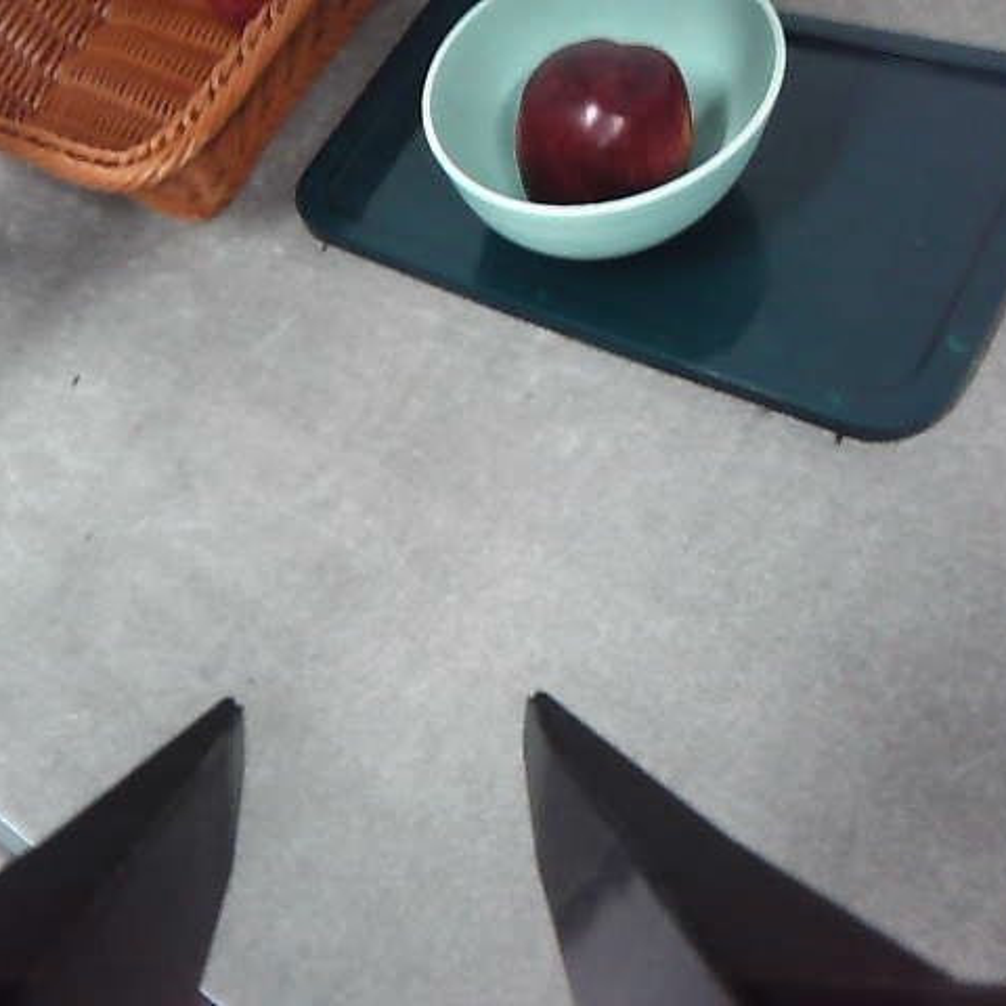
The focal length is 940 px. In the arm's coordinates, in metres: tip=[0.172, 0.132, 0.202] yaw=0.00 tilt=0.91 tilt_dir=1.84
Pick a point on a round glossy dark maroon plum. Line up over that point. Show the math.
Round glossy dark maroon plum: at (602, 120)
Where the gripper would land: (577, 887)
Gap right in the picture ≈ 0.037 m
Gap up in the picture ≈ 0.229 m
Picture right, in the arm's axes = (cos(yaw), sin(yaw)) = (cos(0.00), sin(0.00)) = (1.000, 0.000)
Picture up, in the arm's axes = (-sin(yaw), cos(yaw)) = (0.000, 1.000)
Move = gap right × picture right + gap up × picture up = 0.037 × (1.000, 0.000) + 0.229 × (0.000, 1.000) = (0.037, 0.229) m
New position = tip + move = (0.172, 0.132) + (0.037, 0.229) = (0.209, 0.361) m
Distance to move = √(0.037² + 0.229²) = 0.232 m
Lined up before moving (within 0.02 m)? 0.232 ≥ 0.02, so no
